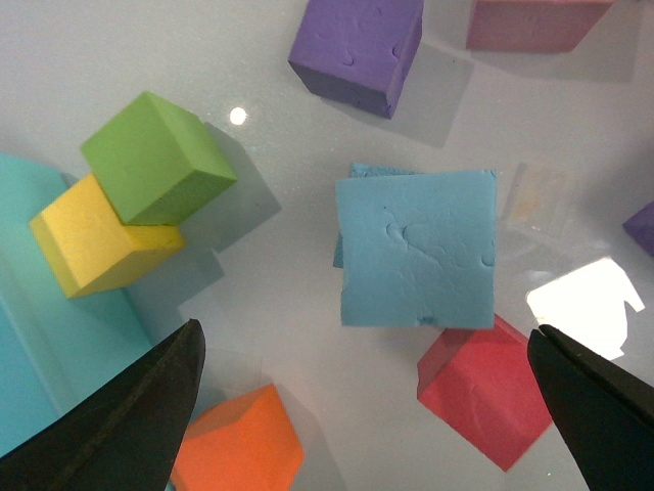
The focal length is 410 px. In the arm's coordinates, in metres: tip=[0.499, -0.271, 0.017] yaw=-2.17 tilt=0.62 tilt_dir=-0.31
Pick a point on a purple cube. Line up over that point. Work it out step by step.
Purple cube: at (355, 46)
Spot straight below the gripper: (377, 315)
Gap right in the picture ≈ -0.016 m
Gap up in the picture ≈ 0.140 m
Picture right, in the arm's axes = (cos(yaw), sin(yaw)) = (cos(-2.17), sin(-2.17)) = (-0.564, -0.826)
Picture up, in the arm's axes = (-sin(yaw), cos(yaw)) = (0.826, -0.564)
Move = gap right * picture right + gap up * picture up = -0.016 * (-0.564, -0.826) + 0.140 * (0.826, -0.564) = (0.125, -0.066) m
New position = tip + move = (0.499, -0.271) + (0.125, -0.066) = (0.624, -0.337) m
Length of the move = sqrt(0.125^2 + (-0.066)^2) = 0.141 m
Lined up already (within 0.02 m)? 0.141 >= 0.02, so no
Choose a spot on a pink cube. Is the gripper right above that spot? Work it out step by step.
Pink cube: at (536, 26)
Spot straight below the gripper: (377, 315)
Gap right in the picture ≈ 0.084 m
Gap up in the picture ≈ 0.160 m
Picture right, in the arm's axes = (cos(yaw), sin(yaw)) = (cos(-2.17), sin(-2.17)) = (-0.564, -0.826)
Picture up, in the arm's axes = (-sin(yaw), cos(yaw)) = (0.826, -0.564)
Move = gap right * picture right + gap up * picture up = 0.084 * (-0.564, -0.826) + 0.160 * (0.826, -0.564) = (0.085, -0.160) m
New position = tip + move = (0.499, -0.271) + (0.085, -0.160) = (0.584, -0.431) m
Length of the move = sqrt(0.085^2 + (-0.160)^2) = 0.181 m
Lined up (within 0.02 m)? 0.181 >= 0.02, so no
